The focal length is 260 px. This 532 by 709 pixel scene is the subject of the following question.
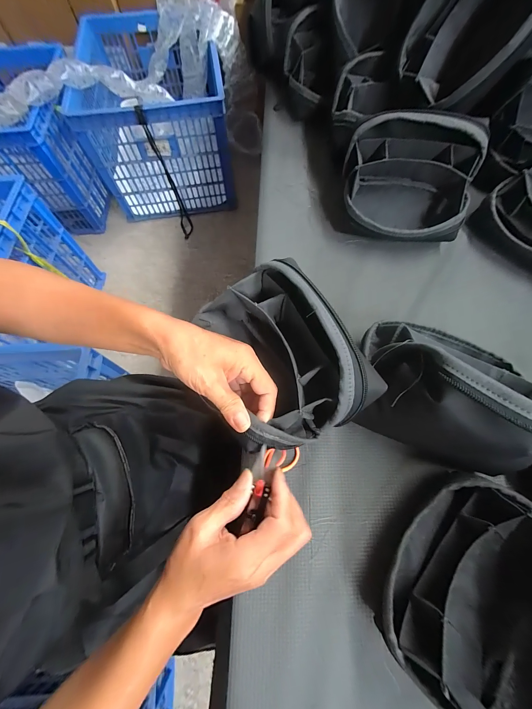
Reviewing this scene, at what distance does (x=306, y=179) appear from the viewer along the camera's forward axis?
1.448 feet

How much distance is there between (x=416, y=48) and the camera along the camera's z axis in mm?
355

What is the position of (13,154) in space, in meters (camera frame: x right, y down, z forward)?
(-1.173, -0.930, 1.217)

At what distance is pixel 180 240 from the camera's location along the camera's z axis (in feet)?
5.009

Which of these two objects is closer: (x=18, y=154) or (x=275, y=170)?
(x=275, y=170)

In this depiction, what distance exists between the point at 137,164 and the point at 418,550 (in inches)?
70.88

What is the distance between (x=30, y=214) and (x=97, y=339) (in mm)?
1229

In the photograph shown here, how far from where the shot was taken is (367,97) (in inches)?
15.61

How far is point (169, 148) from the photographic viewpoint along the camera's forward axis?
1.294 m

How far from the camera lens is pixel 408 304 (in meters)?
0.396

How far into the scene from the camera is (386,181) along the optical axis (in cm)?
38.0

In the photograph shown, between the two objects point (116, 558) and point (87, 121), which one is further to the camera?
point (87, 121)

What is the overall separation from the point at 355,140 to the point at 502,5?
0.667 ft

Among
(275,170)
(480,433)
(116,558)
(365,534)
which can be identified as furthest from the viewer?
(275,170)

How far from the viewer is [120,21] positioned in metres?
1.652

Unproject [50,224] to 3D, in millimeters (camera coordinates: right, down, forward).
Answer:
(-912, -552, 1110)

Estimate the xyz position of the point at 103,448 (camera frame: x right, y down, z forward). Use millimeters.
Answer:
(-207, 120, 335)

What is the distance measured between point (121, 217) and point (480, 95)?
1.802 m

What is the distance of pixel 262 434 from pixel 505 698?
0.237 metres

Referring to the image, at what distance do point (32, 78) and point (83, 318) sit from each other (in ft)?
5.736

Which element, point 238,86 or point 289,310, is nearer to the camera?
point 289,310

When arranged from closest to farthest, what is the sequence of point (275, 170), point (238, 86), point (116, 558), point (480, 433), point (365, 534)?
point (480, 433) < point (365, 534) < point (116, 558) < point (275, 170) < point (238, 86)

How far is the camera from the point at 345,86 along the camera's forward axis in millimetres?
393
